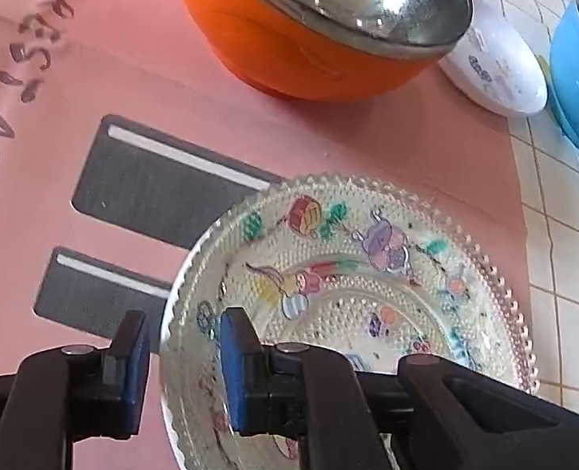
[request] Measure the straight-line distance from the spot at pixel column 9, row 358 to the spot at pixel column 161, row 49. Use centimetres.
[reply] Approx. 13.4 cm
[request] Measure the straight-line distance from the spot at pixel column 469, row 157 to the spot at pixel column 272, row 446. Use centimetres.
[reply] Approx. 17.8 cm
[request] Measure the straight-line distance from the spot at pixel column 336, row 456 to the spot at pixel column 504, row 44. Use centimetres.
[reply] Approx. 33.5 cm
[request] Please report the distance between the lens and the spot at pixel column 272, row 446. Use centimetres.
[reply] Approx. 16.6 cm
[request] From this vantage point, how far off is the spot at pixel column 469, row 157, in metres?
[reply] Approx. 0.282 m
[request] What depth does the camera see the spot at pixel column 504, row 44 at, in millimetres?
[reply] Approx. 345 mm
